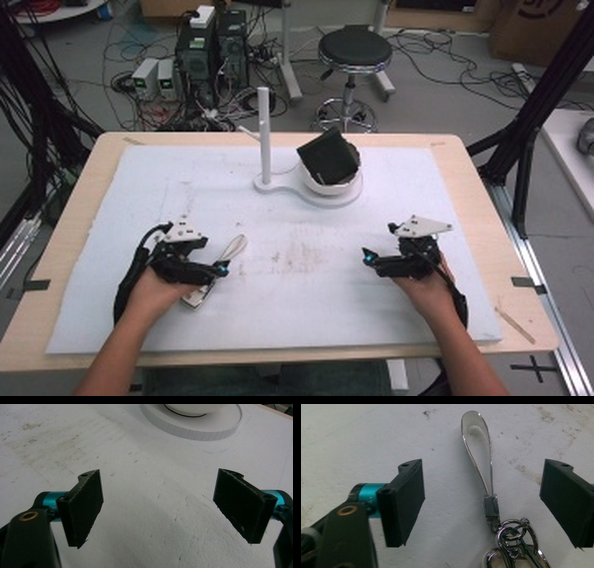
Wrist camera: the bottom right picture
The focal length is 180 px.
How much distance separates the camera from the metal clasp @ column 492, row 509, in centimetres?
Around 11.2 cm.
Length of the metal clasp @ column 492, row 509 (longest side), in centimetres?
Around 2.3 cm.
